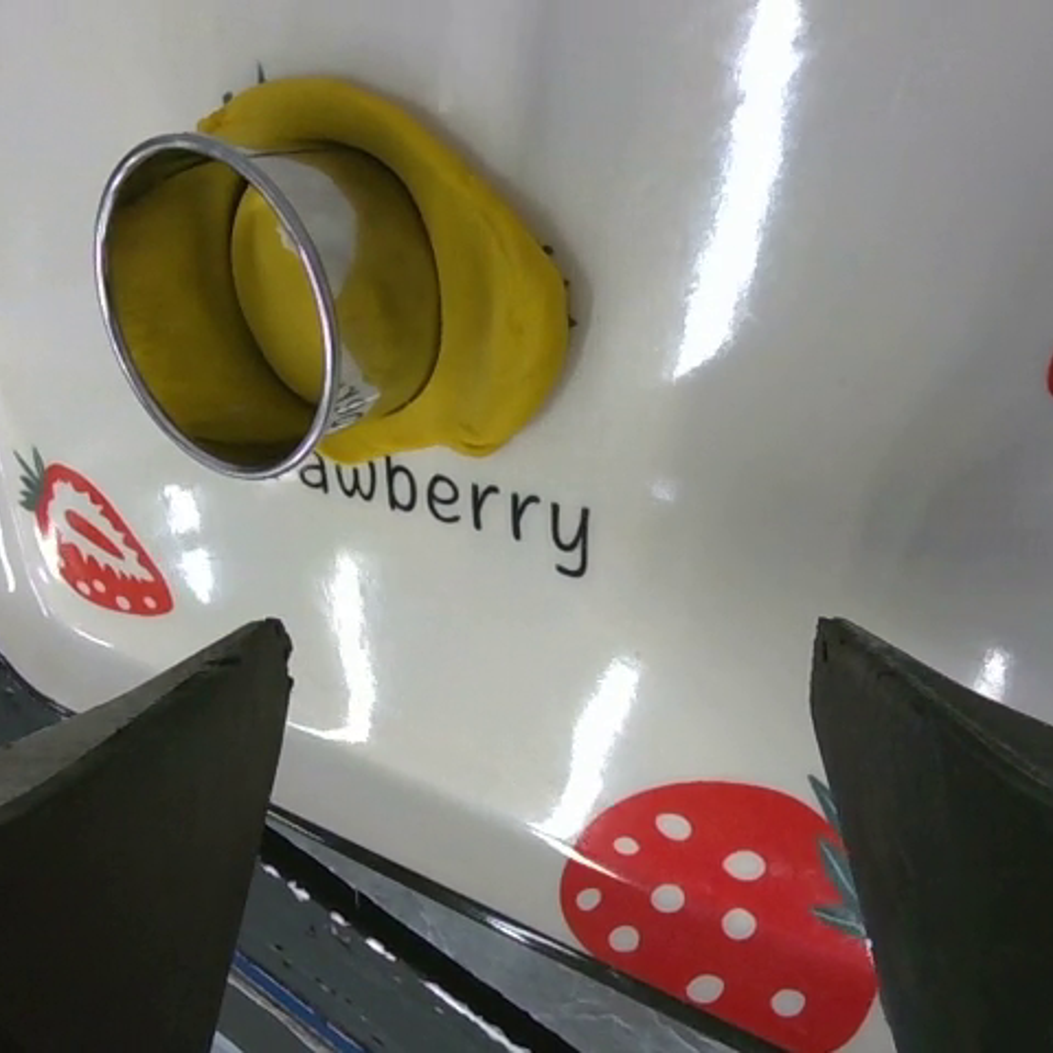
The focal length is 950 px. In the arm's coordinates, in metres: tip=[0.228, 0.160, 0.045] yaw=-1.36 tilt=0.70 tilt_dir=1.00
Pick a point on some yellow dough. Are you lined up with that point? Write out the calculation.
Yellow dough: pixel (481, 400)
Where the gripper would land, going straight down: (655, 551)
Offset right in the image ≈ -0.034 m
Offset up in the image ≈ 0.026 m
Image right, in the arm's axes = (cos(yaw), sin(yaw)) = (cos(-1.36), sin(-1.36)) = (0.209, -0.978)
Image up, in the arm's axes = (-sin(yaw), cos(yaw)) = (0.978, 0.209)
Move = offset right * image right + offset up * image up = -0.034 * (0.209, -0.978) + 0.026 * (0.978, 0.209) = (0.018, 0.039) m
Goal = tip + move = (0.228, 0.160) + (0.018, 0.039) = (0.246, 0.199) m
Length of the move = sqrt(0.018^2 + 0.039^2) = 0.043 m
Lined up (within 0.02 m)? 0.043 >= 0.02, so no
